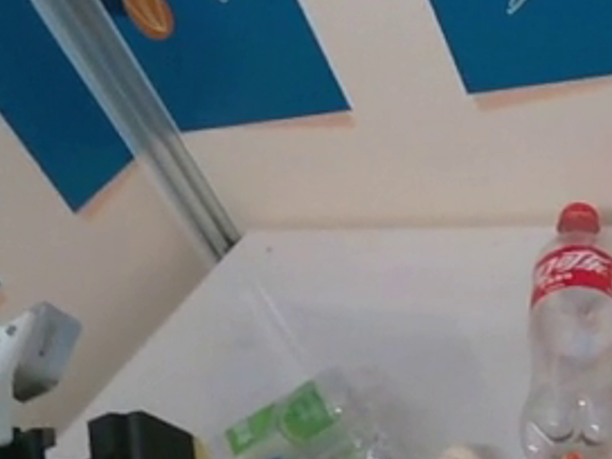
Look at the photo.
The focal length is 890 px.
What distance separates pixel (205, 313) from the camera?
Along the camera's viewing axis, pixel (205, 313) is 0.902 meters out.
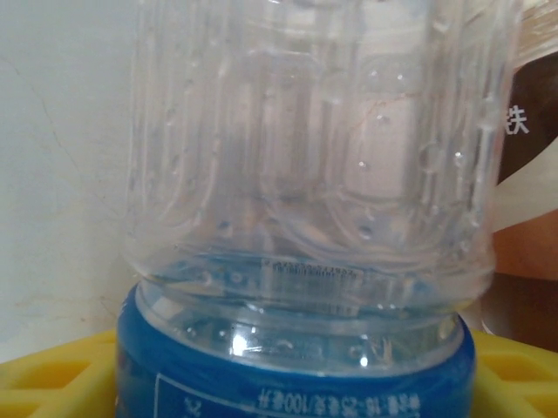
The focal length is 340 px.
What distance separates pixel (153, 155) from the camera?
Along the camera's viewing axis, pixel (153, 155) is 0.089 meters out.
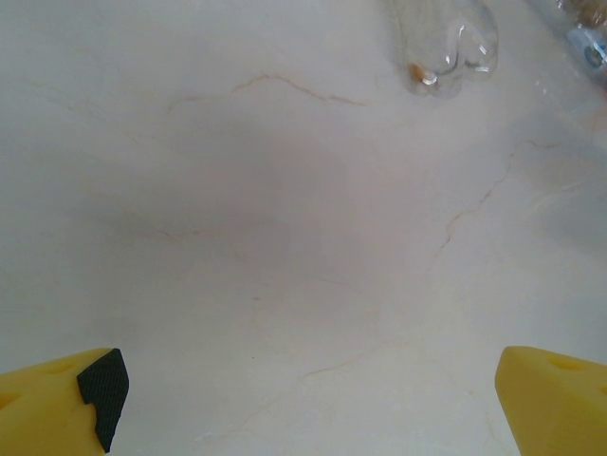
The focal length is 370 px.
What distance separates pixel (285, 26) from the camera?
Along the camera's viewing axis, pixel (285, 26) is 0.234 meters out.
